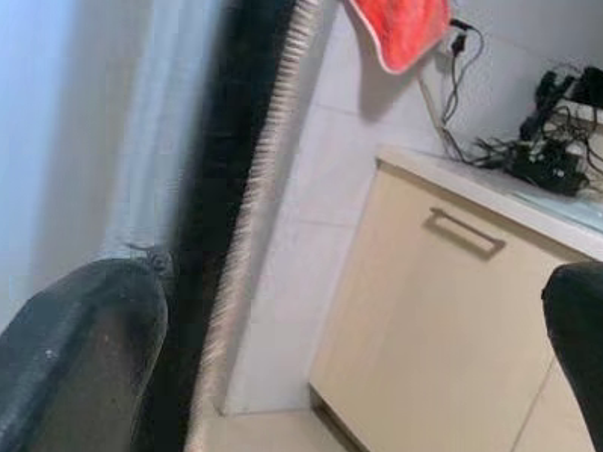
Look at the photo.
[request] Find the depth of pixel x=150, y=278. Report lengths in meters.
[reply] 0.10 meters
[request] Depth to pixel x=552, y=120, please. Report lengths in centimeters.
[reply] 128 centimeters
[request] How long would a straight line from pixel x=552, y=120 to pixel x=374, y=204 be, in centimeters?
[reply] 43 centimeters
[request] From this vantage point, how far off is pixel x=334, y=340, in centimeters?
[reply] 128 centimeters
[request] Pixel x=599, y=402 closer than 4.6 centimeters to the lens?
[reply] No
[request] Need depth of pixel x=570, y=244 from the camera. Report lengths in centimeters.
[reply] 93 centimeters
